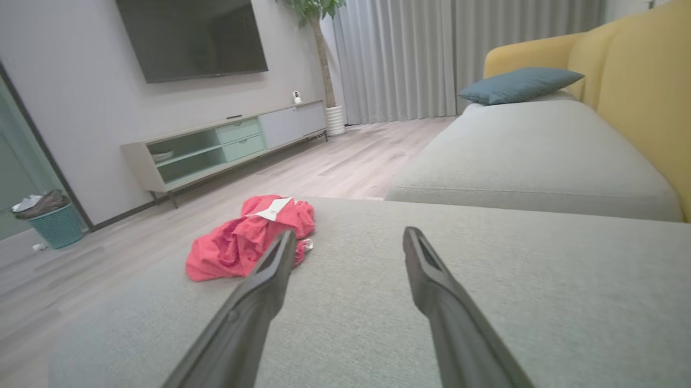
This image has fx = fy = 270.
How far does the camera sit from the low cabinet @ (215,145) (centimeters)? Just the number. 216.4
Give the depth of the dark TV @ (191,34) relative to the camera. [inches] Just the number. 81.8
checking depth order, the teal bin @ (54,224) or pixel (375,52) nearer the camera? teal bin @ (54,224)
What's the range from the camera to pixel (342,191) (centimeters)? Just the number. 163.0
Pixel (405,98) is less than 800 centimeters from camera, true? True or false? true
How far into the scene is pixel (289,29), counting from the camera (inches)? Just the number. 119.1
